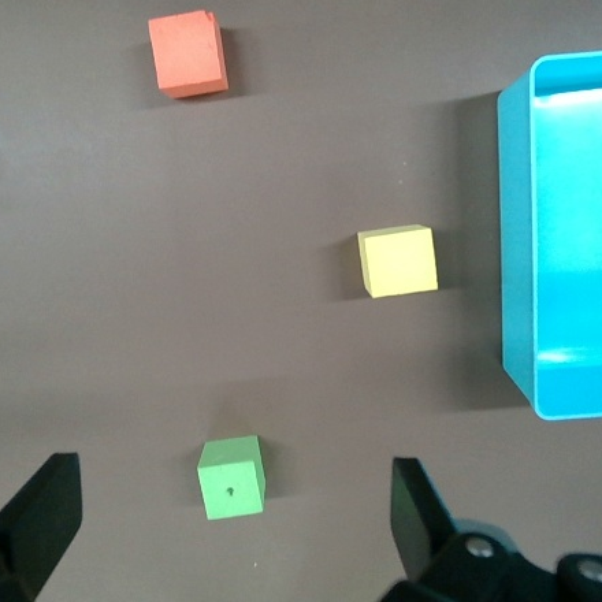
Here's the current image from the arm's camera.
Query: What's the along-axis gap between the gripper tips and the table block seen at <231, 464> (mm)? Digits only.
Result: 368
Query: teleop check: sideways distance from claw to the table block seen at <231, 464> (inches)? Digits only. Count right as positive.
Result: -1.2
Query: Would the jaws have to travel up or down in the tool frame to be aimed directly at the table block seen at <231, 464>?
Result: down
